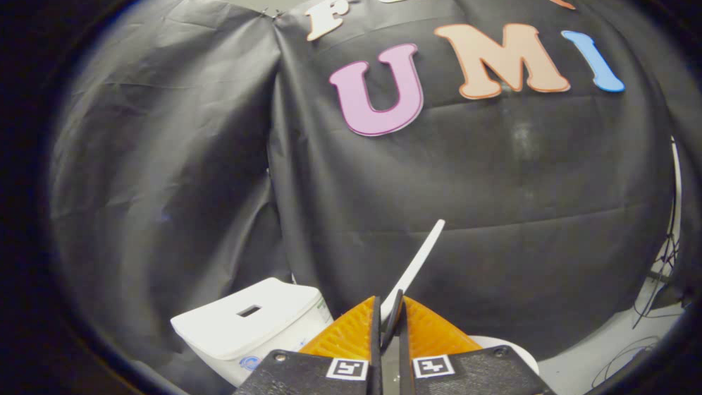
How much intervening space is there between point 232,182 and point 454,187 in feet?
1.88

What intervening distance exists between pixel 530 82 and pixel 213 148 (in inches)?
33.58

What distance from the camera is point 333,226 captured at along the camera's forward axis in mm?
635

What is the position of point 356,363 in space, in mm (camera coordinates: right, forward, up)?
(-2, 65, -74)

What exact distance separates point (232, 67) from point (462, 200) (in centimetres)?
94.1

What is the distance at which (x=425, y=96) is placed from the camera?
0.51 m

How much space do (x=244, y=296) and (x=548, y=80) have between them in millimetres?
961

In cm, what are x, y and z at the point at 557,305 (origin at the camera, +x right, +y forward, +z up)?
(51.1, 33.2, -33.5)

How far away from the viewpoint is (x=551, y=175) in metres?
0.36

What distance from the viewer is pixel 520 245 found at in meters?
0.40

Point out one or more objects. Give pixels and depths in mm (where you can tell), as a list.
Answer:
- white toilet tank (252,321)
- pale floor (605,353)
- black cloth wall (500,219): 431 mm
- white toilet lid (415,265)

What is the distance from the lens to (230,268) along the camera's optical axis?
0.47 meters

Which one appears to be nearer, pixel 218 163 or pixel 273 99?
pixel 218 163

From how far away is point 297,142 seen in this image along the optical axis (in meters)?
0.69

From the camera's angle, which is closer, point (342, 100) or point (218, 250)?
point (218, 250)

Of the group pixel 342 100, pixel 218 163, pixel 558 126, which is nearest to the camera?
pixel 558 126

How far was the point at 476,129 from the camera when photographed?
45.3 cm

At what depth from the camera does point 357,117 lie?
616 millimetres
